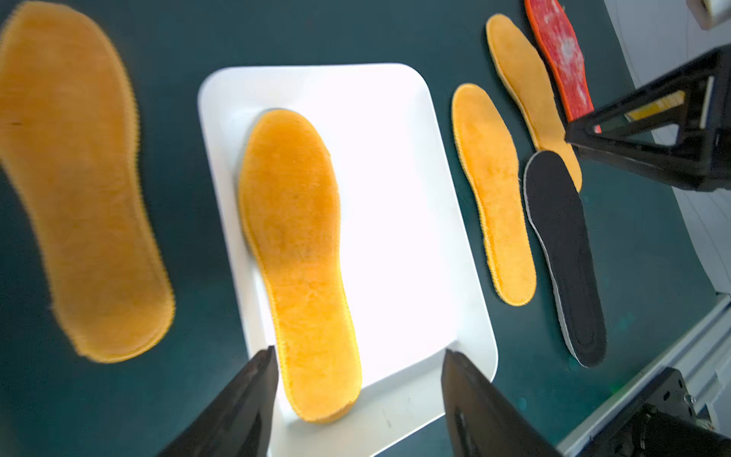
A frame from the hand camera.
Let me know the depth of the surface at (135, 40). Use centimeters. around 20.2 cm
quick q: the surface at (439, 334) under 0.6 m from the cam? yes
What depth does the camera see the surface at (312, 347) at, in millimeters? around 200 mm
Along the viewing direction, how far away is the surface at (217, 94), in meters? around 0.189 m
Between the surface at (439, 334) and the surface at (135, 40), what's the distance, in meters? around 0.348 m
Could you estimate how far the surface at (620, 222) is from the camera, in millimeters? around 349 mm
